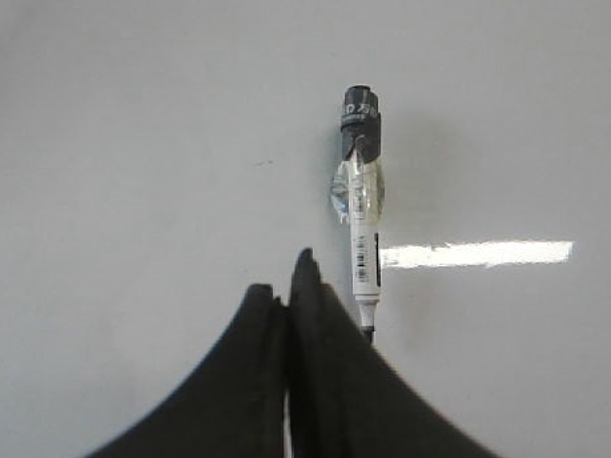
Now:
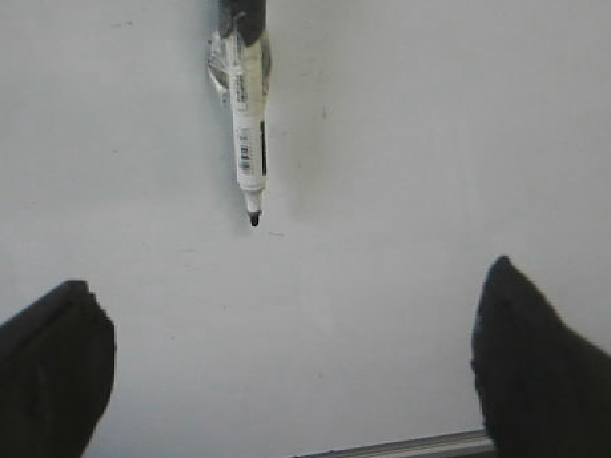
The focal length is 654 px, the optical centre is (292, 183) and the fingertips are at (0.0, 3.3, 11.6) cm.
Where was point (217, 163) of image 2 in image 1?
[335, 286]
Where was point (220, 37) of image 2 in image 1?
[342, 162]
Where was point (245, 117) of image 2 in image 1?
[362, 225]
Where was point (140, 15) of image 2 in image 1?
[279, 156]
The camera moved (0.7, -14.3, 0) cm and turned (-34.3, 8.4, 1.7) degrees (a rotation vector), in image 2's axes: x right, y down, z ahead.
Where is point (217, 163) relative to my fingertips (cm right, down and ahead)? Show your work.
Same point in image 1: (335, 286)
Lens distortion: small
Without the rotation = (335, 286) rotated by (34.3, -8.4, -1.7) degrees = (232, -128)
Disparity in y = -128 - 163 = -291 px
Pixels from centre = -128 - 183 = -311 px
Depth = (focal length * move down - pixels from centre * move ahead) / disparity = (654 * (-14.3) - (-311) * 0) / (-291) = (-9352.2 - 0) / (-291) = -9352.2 / (-291) = 32.1 cm
Right of the camera = (x - centre x) * depth / focal length = (217 - 292) * 32.1 / 654 = -3.7 cm
Down from the camera = (y - centre y) * depth / focal length = (163 - 183) * 32.1 / 654 = -1.0 cm
From the fingertips = (right, down, depth) - fingertips = (-3.7, -1.0, 32.1) - (0.0, 3.3, 11.6) = (-3.7, -4.3, 20.5) cm
Between the fingers? no
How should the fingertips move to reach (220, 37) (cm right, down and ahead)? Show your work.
Same point in image 1: (342, 162)
Lens distortion: small
Without the rotation = (342, 162) rotated by (34.3, -8.4, -1.7) degrees = (235, -296)
Disparity in y = -296 - 37 = -333 px
Pixels from centre = -296 - 183 = -479 px
Depth = (focal length * move down - pixels from centre * move ahead) / disparity = (654 * (-14.3) - (-479) * 0) / (-333) = (-9352.2 - 0) / (-333) = -9352.2 / (-333) = 28.1 cm
Right of the camera = (x - centre x) * depth / focal length = (220 - 292) * 28.1 / 654 = -3.1 cm
Down from the camera = (y - centre y) * depth / focal length = (37 - 183) * 28.1 / 654 = -6.3 cm
From the fingertips = (right, down, depth) - fingertips = (-3.1, -6.3, 28.1) - (0.0, 3.3, 11.6) = (-3.1, -9.6, 16.5) cm
Between the fingers? no
